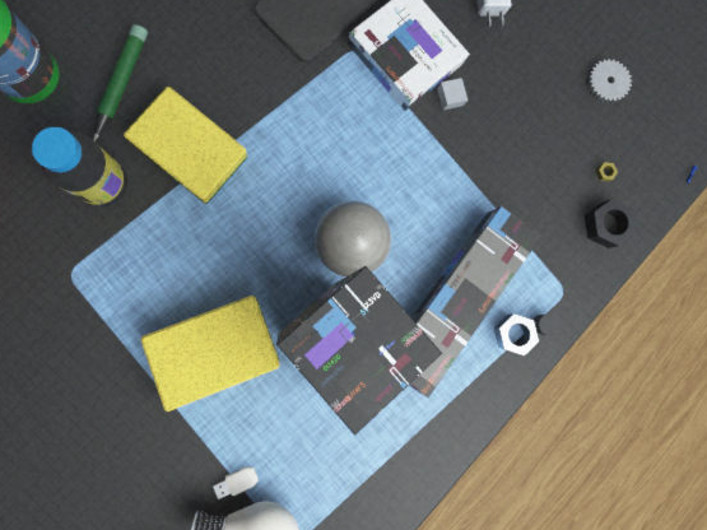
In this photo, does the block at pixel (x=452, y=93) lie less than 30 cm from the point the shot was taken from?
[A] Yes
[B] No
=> [B]
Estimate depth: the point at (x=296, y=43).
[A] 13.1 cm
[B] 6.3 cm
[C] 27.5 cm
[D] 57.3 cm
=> [D]
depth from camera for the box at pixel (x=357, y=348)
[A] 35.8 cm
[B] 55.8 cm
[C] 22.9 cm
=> [A]
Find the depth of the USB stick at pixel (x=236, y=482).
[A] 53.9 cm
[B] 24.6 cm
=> [A]
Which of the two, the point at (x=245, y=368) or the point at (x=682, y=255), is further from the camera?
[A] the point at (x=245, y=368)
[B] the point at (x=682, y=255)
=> [B]
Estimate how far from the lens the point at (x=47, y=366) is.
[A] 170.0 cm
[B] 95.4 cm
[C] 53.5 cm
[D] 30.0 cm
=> [C]
